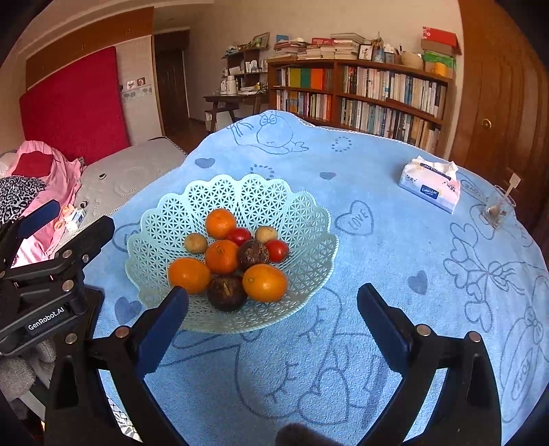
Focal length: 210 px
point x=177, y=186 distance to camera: 291 millimetres
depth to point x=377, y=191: 344 millimetres
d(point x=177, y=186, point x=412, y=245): 353 millimetres
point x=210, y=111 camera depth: 2846 millimetres
